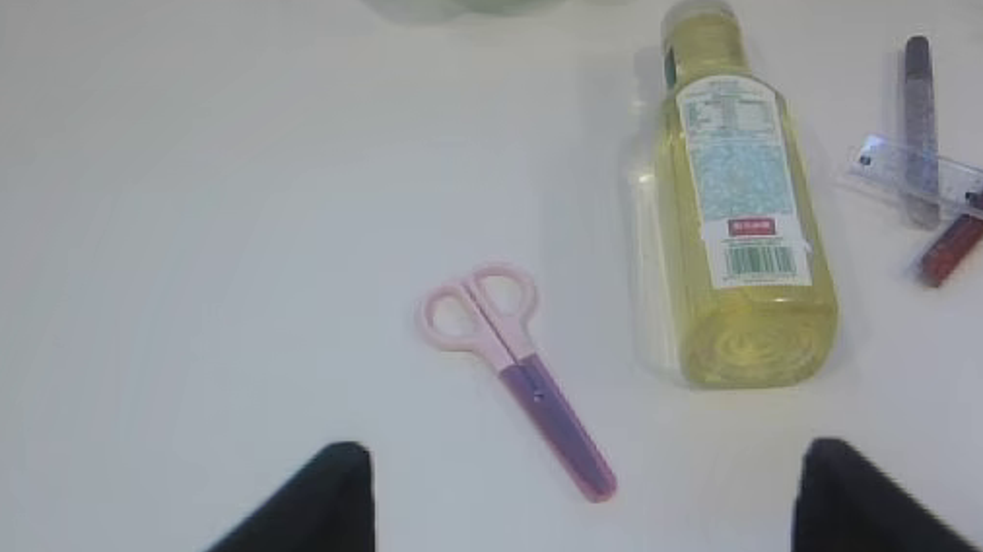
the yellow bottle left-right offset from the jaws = Right: 65 mm.
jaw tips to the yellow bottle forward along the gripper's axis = 267 mm.
